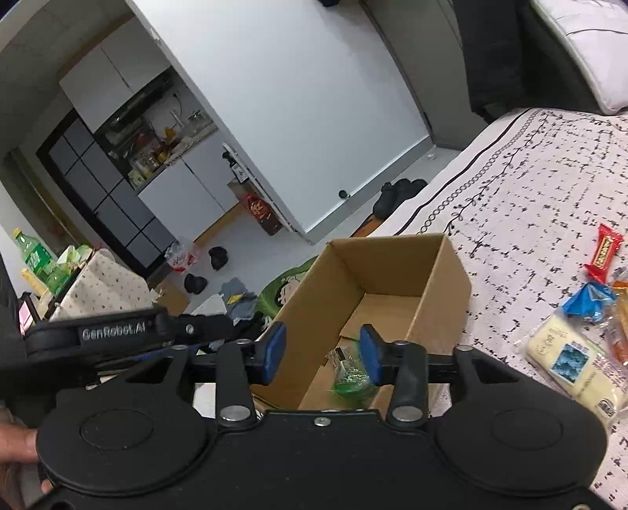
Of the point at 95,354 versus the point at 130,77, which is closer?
the point at 95,354

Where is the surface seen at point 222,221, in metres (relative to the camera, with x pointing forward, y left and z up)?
(2.353, 0.829, 0.306)

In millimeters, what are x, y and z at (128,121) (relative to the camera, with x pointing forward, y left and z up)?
(2072, 1794, 1278)

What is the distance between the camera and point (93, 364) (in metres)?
0.107

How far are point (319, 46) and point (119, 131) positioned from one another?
2162mm

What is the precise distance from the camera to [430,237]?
25.0 cm

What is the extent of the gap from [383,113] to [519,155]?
1.123m

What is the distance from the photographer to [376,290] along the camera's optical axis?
362 millimetres

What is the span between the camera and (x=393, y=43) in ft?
3.791

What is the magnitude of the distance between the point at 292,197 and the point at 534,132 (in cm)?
108.0

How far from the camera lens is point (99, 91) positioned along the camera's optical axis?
1.619 m

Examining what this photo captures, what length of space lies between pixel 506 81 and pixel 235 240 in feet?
6.289

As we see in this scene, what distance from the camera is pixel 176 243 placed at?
2161mm

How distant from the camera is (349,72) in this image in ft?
3.913

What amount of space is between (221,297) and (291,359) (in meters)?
1.349

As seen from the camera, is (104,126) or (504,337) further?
(104,126)

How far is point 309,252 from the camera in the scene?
1.423 m

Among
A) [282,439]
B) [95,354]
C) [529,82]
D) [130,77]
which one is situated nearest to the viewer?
[282,439]

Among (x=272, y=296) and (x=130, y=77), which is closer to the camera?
(x=272, y=296)

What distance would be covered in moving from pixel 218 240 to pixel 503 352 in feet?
7.400

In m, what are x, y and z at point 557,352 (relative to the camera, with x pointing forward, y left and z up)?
(0.170, -0.190, -0.075)

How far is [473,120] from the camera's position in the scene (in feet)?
3.699

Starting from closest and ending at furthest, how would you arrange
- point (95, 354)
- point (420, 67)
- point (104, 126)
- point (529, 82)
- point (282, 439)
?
point (282, 439) < point (95, 354) < point (529, 82) < point (420, 67) < point (104, 126)
